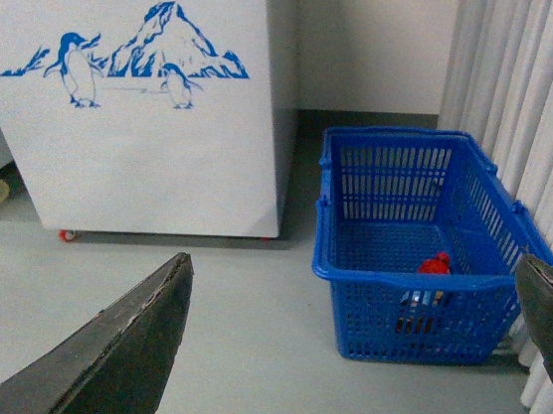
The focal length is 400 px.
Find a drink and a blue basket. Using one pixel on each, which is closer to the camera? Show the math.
Drink: pixel (435, 263), depth ≈ 79.9 cm
Blue basket: pixel (378, 330), depth ≈ 63.9 cm
Compare the depths: 63.9 < 79.9
Answer: blue basket
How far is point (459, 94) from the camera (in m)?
0.971
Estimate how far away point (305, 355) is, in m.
0.700
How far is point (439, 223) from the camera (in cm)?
95.8
